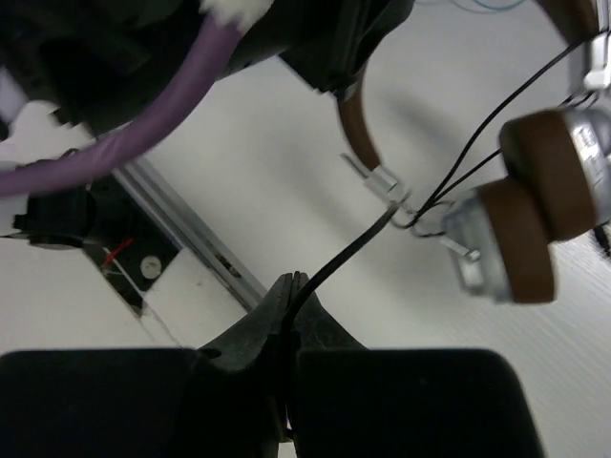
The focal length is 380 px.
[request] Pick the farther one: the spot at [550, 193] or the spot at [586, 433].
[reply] The spot at [586, 433].
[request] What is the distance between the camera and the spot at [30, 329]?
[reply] 52.6 cm.
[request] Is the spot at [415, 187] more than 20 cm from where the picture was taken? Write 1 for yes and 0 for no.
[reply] 1
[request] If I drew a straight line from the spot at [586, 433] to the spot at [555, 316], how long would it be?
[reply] 9.5 cm.
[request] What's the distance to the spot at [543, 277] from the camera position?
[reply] 20.1 cm.
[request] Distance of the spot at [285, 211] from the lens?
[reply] 41.5 cm.
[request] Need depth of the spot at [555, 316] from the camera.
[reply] 32.0 cm.
